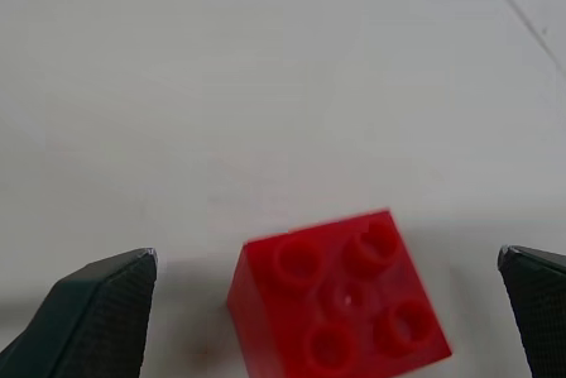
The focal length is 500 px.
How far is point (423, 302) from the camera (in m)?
0.09
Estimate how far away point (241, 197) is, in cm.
13.1
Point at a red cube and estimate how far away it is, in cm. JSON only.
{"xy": [331, 307], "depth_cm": 9.1}
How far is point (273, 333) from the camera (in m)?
0.09
